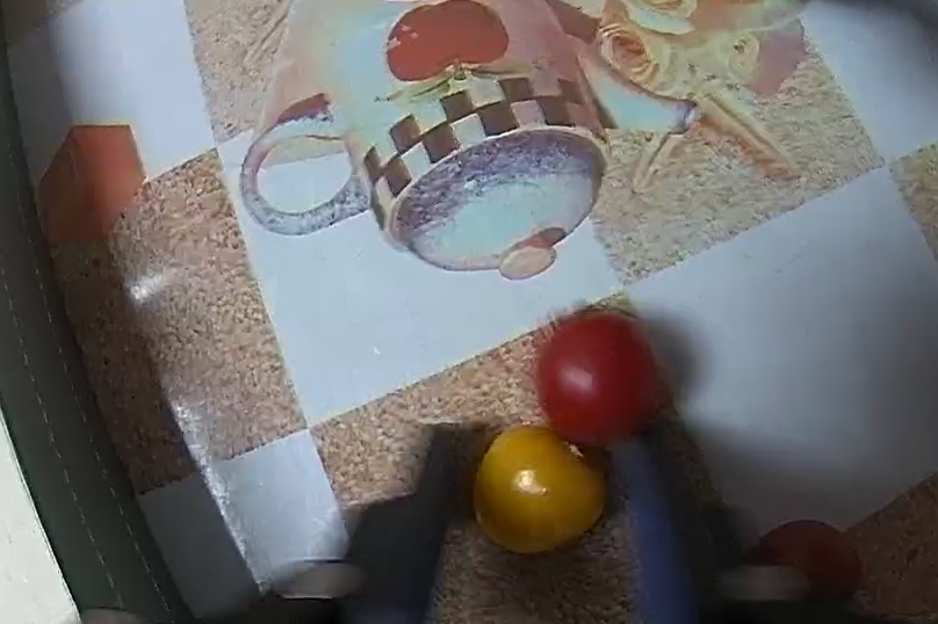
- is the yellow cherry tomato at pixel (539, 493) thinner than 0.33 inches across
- no
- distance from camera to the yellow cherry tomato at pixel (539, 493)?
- ~4.3 inches
